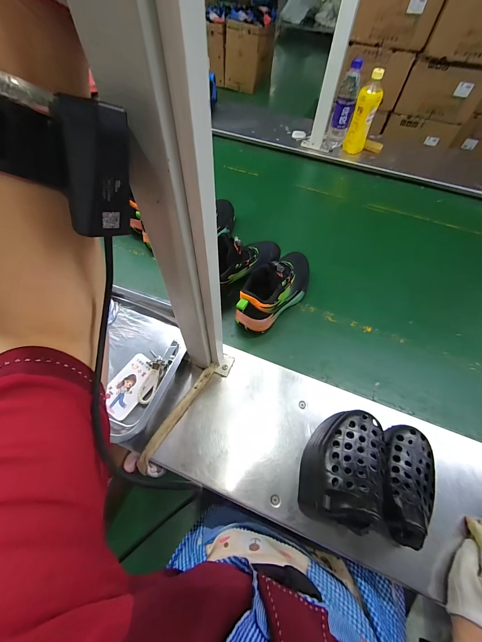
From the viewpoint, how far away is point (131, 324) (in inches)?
21.80

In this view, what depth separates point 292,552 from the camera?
15.36 inches

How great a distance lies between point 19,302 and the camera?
0.176m

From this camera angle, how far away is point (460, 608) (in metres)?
0.328

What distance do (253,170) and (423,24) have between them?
5.867ft

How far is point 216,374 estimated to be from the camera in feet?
1.650

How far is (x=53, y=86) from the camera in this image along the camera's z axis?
15.0cm

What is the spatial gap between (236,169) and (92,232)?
0.860 m

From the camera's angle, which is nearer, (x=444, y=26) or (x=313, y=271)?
(x=313, y=271)

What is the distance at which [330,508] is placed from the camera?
330 mm

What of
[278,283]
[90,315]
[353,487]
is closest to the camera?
[90,315]

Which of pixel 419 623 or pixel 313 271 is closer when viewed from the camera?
pixel 419 623

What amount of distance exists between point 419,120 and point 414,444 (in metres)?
2.568

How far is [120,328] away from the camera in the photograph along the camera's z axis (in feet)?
1.795

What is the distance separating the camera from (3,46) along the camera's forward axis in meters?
0.132

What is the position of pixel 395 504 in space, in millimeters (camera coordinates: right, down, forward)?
(195, 232, 334)

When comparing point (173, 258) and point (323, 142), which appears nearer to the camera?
point (173, 258)

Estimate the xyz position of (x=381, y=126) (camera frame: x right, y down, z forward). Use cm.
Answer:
(112.2, -155.2, 211.1)

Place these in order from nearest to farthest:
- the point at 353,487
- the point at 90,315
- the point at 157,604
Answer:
the point at 157,604 → the point at 90,315 → the point at 353,487

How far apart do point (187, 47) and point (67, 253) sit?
139 mm

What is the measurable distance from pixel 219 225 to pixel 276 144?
0.495 m

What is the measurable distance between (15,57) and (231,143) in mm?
957

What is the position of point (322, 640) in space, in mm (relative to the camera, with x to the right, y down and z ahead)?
(60, 233, 192)
